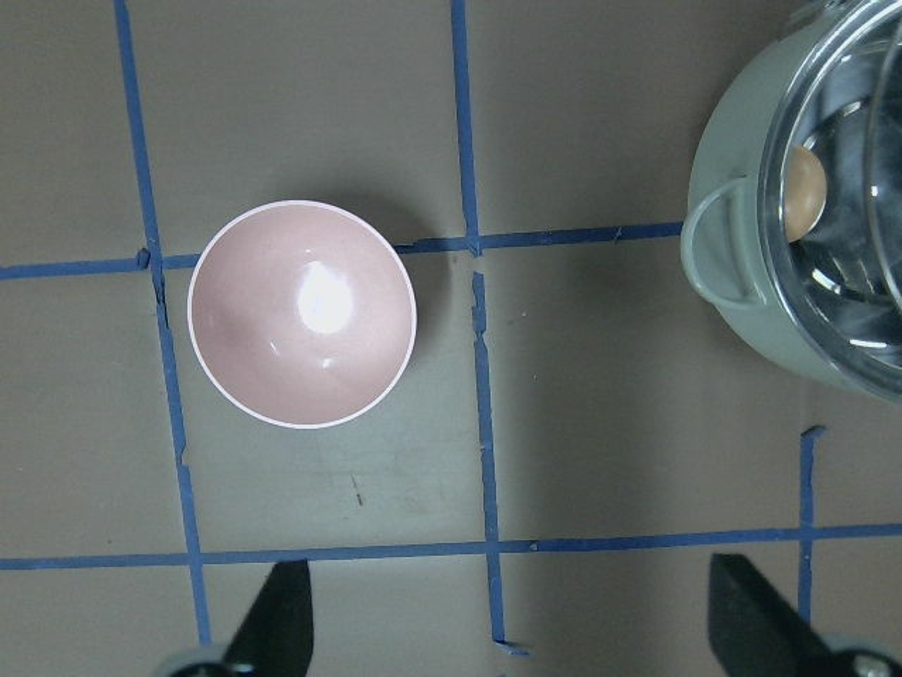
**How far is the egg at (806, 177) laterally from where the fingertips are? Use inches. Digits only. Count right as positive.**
7.8

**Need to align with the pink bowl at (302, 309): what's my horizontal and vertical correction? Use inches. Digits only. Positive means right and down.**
-4.9, -1.8

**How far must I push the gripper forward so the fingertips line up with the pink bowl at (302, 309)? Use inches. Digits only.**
12.8

